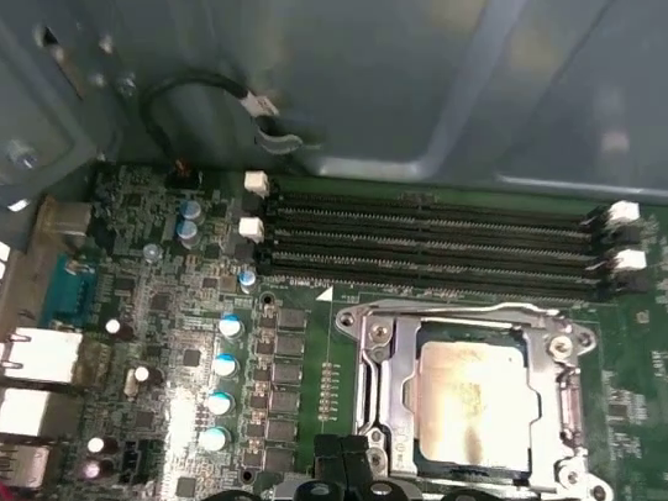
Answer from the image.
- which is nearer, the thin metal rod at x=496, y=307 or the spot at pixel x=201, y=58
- The spot at pixel x=201, y=58
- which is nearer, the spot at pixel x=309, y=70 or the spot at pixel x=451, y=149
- The spot at pixel x=309, y=70
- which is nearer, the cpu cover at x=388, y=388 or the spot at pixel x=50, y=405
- The spot at pixel x=50, y=405
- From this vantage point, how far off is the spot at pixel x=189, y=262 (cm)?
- 19.8 centimetres
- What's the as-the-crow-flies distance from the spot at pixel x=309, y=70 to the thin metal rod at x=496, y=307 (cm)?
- 11.4 centimetres
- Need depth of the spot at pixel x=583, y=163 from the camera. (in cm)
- 19.9 centimetres
